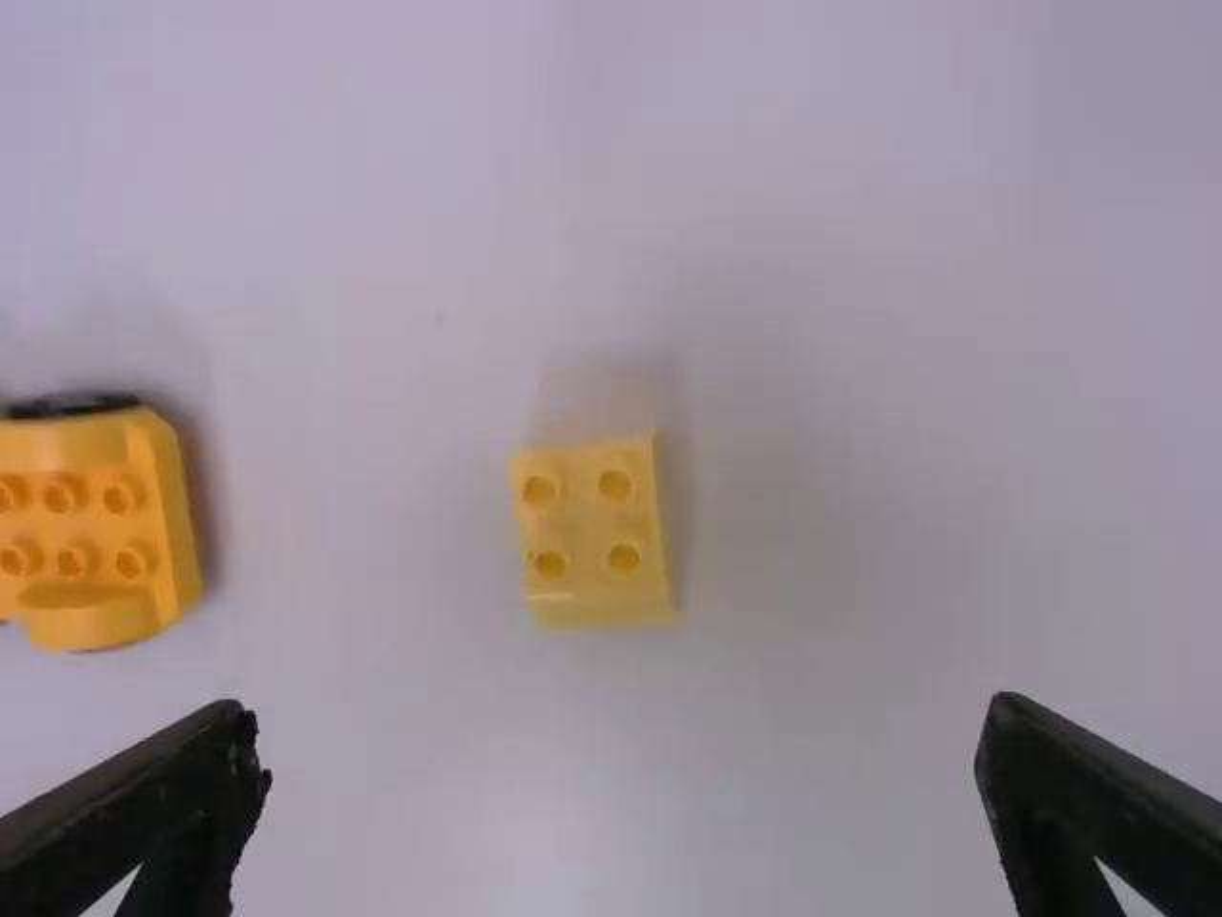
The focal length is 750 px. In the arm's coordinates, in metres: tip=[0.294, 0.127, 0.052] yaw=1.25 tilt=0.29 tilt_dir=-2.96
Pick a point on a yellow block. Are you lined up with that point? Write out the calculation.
Yellow block: pixel (596, 533)
Spot straight below the gripper: (664, 569)
Gap right in the image ≈ -0.014 m
Gap up in the image ≈ 0.008 m
Image right, in the arm's axes = (cos(yaw), sin(yaw)) = (cos(1.25), sin(1.25)) = (0.315, 0.949)
Image up, in the arm's axes = (-sin(yaw), cos(yaw)) = (-0.949, 0.315)
Move = gap right × image right + gap up × image up = -0.014 × (0.315, 0.949) + 0.008 × (-0.949, 0.315) = (-0.012, -0.011) m
Target = tip + move = (0.294, 0.127) + (-0.012, -0.011) = (0.282, 0.116) m
Distance to move = √((-0.012)² + (-0.011)²) = 0.016 m
Lined up (within 0.02 m)? 0.016 < 0.02, so yes
